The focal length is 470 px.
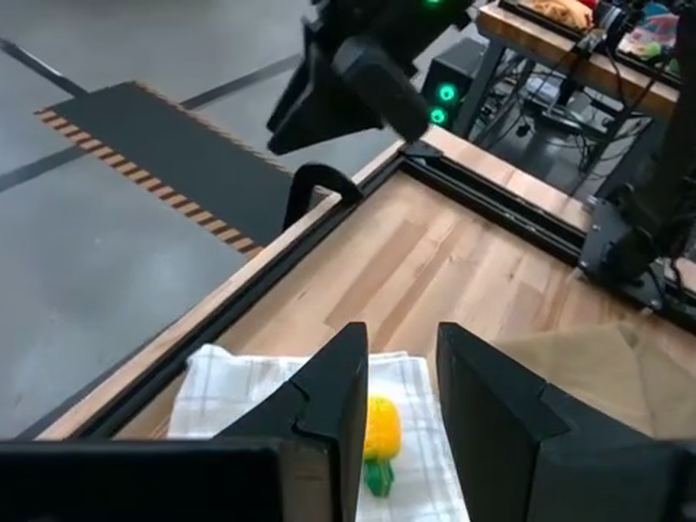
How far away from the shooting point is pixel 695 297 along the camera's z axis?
0.671 m

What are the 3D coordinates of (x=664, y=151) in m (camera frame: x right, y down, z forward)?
(0.359, -0.124, 0.515)

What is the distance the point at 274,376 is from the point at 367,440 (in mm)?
112

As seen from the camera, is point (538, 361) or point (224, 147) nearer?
point (538, 361)

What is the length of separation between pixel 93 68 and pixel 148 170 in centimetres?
83.5

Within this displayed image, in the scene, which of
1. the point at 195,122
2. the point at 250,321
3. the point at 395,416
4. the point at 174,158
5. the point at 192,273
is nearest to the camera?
the point at 395,416

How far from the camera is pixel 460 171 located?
30.10 inches

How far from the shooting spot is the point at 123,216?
170.3cm

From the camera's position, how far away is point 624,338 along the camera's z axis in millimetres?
584

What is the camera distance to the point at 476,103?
1.740 metres

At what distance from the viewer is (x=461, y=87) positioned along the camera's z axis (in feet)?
6.736

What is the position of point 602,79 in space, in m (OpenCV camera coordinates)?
(0.814, -0.582, 1.464)

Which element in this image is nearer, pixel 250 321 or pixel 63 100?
pixel 250 321

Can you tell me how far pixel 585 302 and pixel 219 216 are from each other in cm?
143.2

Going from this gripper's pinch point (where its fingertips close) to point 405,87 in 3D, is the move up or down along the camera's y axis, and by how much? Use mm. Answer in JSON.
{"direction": "up", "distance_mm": 104}

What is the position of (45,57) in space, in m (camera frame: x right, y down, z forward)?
(-1.437, -0.969, 2.281)

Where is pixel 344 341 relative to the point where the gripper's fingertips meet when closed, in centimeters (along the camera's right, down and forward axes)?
(-1.5, -0.4, -1.6)

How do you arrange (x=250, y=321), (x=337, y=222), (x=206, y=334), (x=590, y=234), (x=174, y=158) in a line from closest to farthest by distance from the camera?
(x=206, y=334)
(x=250, y=321)
(x=337, y=222)
(x=590, y=234)
(x=174, y=158)

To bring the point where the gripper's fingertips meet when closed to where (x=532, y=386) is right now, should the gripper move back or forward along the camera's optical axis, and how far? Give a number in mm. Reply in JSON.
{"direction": "back", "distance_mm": 36}

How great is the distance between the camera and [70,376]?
128.3cm

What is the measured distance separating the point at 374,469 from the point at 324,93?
28.7 centimetres

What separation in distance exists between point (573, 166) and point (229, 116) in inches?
76.49

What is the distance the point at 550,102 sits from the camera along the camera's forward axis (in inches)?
106.24

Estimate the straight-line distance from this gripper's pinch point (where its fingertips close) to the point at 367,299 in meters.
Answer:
0.447

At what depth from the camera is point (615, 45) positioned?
1.462 m

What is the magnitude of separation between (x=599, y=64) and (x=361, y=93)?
156.3 cm
